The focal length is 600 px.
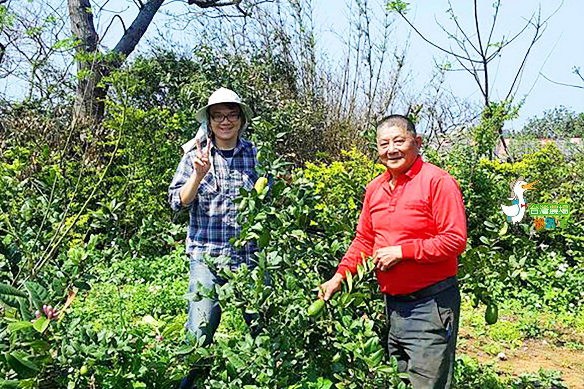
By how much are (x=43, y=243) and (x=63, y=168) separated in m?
3.20

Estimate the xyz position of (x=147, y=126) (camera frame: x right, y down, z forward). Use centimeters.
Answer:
(-169, -79, 705)

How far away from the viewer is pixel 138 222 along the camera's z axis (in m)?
6.71

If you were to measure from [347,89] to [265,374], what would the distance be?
836 cm

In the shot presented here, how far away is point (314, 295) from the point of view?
95.0 inches

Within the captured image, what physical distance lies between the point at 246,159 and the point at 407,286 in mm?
1050

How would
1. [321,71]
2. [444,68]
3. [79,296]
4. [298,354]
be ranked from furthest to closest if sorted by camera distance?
[321,71], [444,68], [79,296], [298,354]

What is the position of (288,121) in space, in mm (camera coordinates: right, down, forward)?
(-51, -1086, 9000)

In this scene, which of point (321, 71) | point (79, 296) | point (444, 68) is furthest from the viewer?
point (321, 71)

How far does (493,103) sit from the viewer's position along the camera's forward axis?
624cm

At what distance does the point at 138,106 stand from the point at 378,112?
3.93 meters

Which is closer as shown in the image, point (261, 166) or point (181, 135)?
point (261, 166)

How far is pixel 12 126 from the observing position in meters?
7.34

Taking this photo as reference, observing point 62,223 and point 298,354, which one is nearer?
point 298,354

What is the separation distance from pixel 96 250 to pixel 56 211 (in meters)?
0.45

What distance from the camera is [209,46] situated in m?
9.26

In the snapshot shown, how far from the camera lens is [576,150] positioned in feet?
23.1

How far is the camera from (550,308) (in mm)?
5457

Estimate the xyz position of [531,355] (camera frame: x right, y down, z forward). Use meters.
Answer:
(1.77, 1.19, 4.46)

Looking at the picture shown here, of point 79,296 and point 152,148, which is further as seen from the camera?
point 152,148

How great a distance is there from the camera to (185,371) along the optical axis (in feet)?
8.28

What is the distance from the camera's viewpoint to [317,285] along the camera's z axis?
242 cm

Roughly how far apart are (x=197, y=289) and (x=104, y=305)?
2.17 metres
